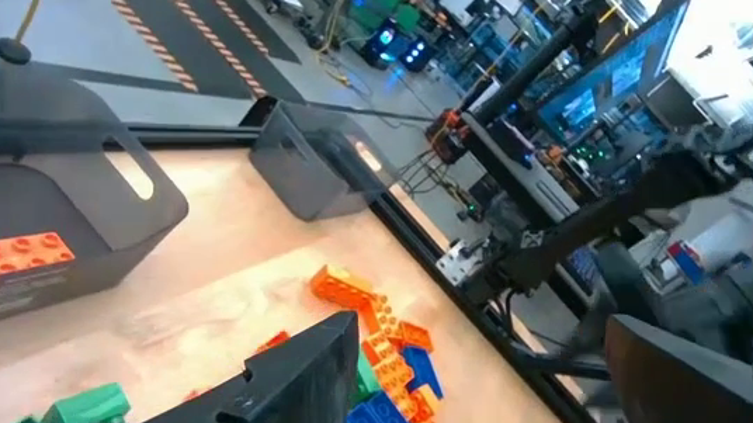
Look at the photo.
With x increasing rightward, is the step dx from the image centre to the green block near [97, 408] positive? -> no
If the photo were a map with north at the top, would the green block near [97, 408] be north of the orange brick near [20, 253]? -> no
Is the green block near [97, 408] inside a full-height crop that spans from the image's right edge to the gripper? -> no
